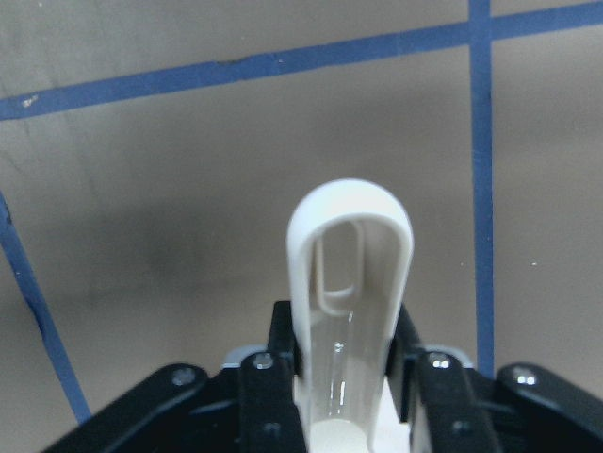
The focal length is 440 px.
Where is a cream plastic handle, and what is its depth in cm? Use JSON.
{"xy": [344, 326], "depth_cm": 15.5}
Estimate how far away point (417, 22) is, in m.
0.194
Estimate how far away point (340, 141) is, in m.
0.207
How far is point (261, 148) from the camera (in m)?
0.206
